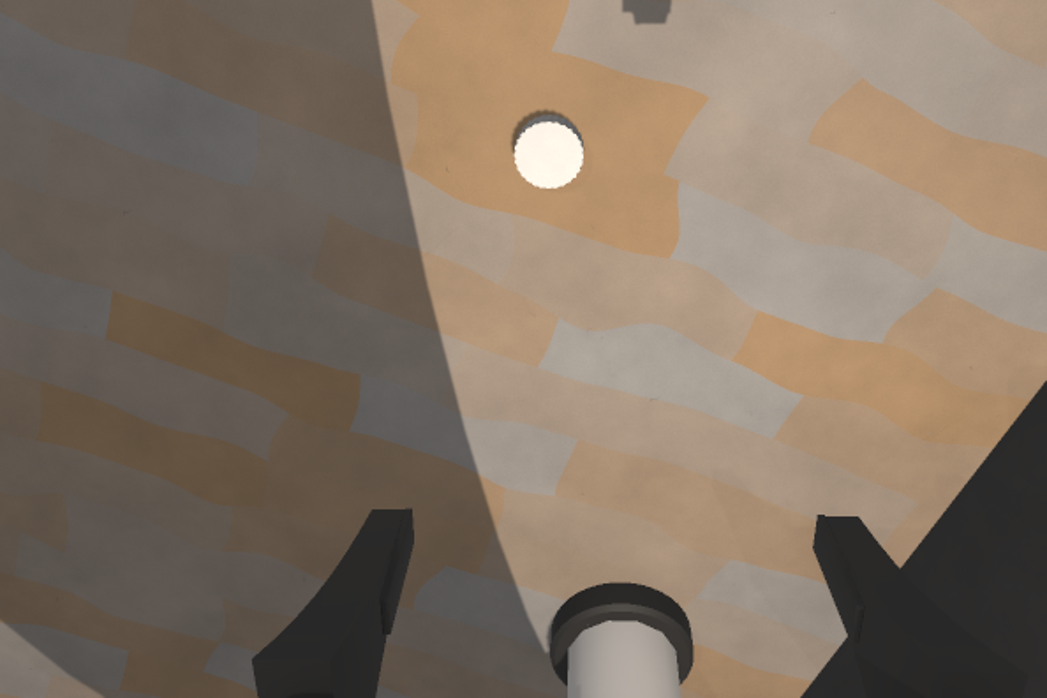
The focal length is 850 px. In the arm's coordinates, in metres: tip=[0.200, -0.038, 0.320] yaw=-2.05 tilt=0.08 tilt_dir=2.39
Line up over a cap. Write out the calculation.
Cap: at (549, 152)
Going straight down, the gripper lands at: (599, 149)
Gap right in the image ~ -0.024 m
Gap up in the image ~ 0.002 m
Image right, in the arm's axes = (cos(yaw), sin(yaw)) = (cos(-2.05), sin(-2.05)) = (-0.461, -0.887)
Image up, in the arm's axes = (-sin(yaw), cos(yaw)) = (0.887, -0.461)
Move = gap right * image right + gap up * image up = -0.024 * (-0.461, -0.887) + 0.002 * (0.887, -0.461) = (0.013, 0.020) m
New position = tip + move = (0.200, -0.038) + (0.013, 0.020) = (0.213, -0.018) m
Distance to move = sqrt(0.013**2 + 0.020**2) = 0.024 m
Lined up before moving (within 0.02 m)? 0.024 >= 0.02, so no
